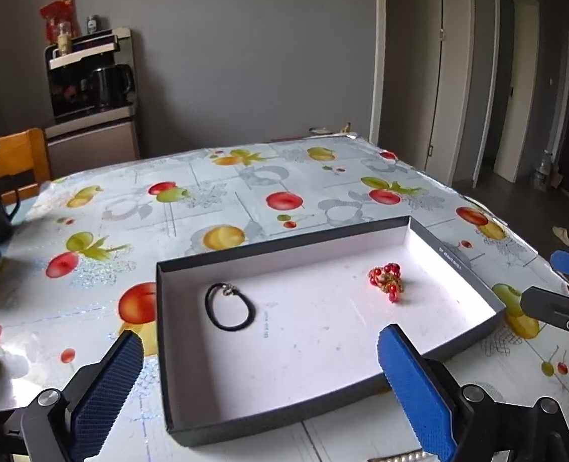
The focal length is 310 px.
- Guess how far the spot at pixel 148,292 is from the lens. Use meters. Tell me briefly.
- Looks like 0.295 m.
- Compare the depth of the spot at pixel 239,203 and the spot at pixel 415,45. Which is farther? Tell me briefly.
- Looks like the spot at pixel 415,45.
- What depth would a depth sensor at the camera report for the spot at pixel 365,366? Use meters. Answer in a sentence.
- The depth is 0.227 m.
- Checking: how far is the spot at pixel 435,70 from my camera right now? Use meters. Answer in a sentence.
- I'd estimate 1.996 m.
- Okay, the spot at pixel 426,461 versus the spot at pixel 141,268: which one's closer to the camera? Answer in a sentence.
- The spot at pixel 426,461 is nearer.
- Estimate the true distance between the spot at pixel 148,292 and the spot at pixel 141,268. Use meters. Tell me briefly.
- ~0.045 m
